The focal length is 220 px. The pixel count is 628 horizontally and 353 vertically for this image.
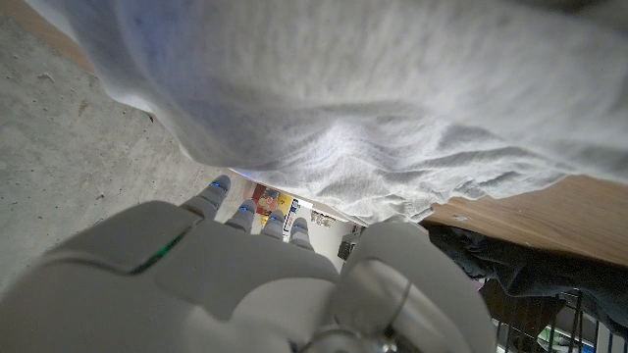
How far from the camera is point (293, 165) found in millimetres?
150

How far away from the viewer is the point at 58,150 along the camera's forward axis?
259 mm

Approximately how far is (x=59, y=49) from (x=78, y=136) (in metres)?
0.10

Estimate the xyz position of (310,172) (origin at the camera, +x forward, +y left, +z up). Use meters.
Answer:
(0.174, -0.001, 0.007)

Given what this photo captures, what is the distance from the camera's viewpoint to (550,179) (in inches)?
4.45

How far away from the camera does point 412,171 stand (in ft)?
0.50

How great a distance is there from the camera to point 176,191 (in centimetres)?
50.3

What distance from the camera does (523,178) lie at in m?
0.12

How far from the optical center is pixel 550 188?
5.61 inches

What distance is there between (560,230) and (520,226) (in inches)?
1.12

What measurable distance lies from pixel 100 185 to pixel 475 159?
0.45 metres

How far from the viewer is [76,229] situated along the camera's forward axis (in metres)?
0.31

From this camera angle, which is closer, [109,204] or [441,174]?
[441,174]

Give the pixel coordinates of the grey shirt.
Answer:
(373, 109)

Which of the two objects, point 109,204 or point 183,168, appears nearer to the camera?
point 109,204

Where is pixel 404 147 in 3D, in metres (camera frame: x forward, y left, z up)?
(0.122, -0.053, 0.018)

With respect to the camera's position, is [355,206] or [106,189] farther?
[106,189]

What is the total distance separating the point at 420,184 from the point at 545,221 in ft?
0.40
